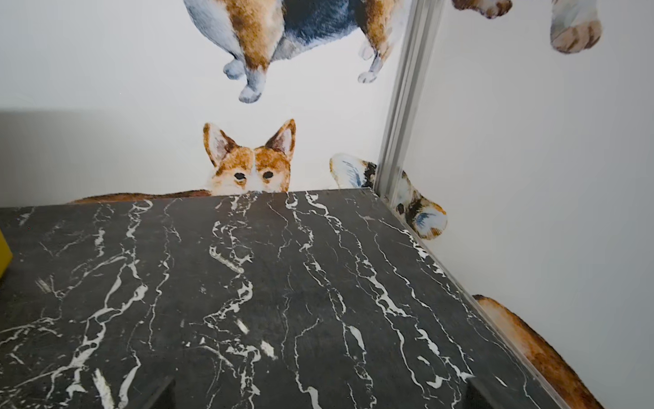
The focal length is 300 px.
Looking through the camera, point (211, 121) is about 458 millimeters away.
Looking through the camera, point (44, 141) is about 398 millimeters away.
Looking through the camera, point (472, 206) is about 424 millimeters away.
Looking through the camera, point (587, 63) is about 298 millimeters away.
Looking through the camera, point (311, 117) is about 511 millimeters away.
